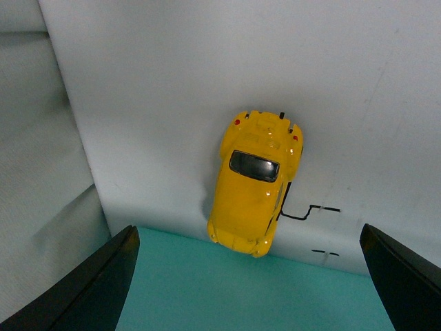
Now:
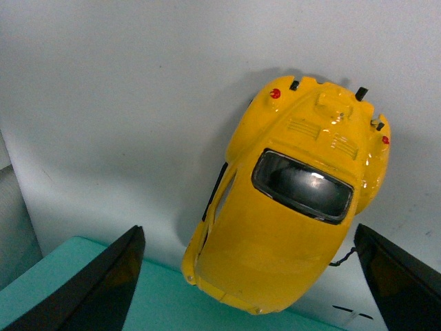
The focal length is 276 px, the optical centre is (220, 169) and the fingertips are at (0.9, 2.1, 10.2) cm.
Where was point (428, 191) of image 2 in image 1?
[339, 162]
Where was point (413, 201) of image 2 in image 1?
[333, 169]
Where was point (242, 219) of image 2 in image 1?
[227, 187]
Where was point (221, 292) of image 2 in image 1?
[230, 236]
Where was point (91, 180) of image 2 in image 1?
[145, 186]
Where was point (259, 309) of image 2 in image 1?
[256, 250]
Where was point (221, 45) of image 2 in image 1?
[211, 99]
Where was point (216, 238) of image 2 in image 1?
[218, 201]
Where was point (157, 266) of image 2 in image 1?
[195, 240]
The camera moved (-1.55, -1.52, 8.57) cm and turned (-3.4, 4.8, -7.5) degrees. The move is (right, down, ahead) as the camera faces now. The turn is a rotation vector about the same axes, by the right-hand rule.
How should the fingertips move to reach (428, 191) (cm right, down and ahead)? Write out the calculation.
Match in image 1: (339, 162)
Lens distortion: small
With the camera's turn undone = (339, 162) rotated by (3.4, -4.8, 7.5) degrees = (314, 160)
Disparity in x = 314 - 428 = -114 px
Pixels from centre = 314 - 220 = 94 px
Depth = (focal length * move right - pixels from centre * move ahead) / disparity = (276 * (-1.55) - 94 * 8.57) / (-114) = (-427.8 - 805.58) / (-114) = -1233.38 / (-114) = 10.8 cm
Right of the camera ~ 8.3 cm
Down from the camera ~ 0.9 cm
From the fingertips = (right, down, depth) - fingertips = (8.3, 0.9, 10.8) - (0.9, 2.1, 10.2) = (7.4, -1.2, 0.6) cm
Between the fingers? no
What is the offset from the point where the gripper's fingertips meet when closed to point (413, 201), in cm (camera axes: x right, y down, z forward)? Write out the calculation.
Match in image 1: (333, 169)
Lens distortion: small
With the camera's turn undone = (333, 169) rotated by (3.4, -4.8, 7.5) degrees = (307, 166)
Disparity in x = 307 - 413 = -106 px
Pixels from centre = 307 - 220 = 87 px
Depth = (focal length * move right - pixels from centre * move ahead) / disparity = (276 * (-1.55) - 87 * 8.57) / (-106) = (-427.8 - 745.59) / (-106) = -1173.39 / (-106) = 11.1 cm
Right of the camera = (x - centre x) * depth / focal length = (413 - 220) * 11.1 / 276 = 7.8 cm
Down from the camera = (y - centre y) * depth / focal length = (201 - 169) * 11.1 / 276 = 1.3 cm
From the fingertips = (right, down, depth) - fingertips = (7.8, 1.3, 11.1) - (0.9, 2.1, 10.2) = (6.9, -0.8, 0.9) cm
Between the fingers? no
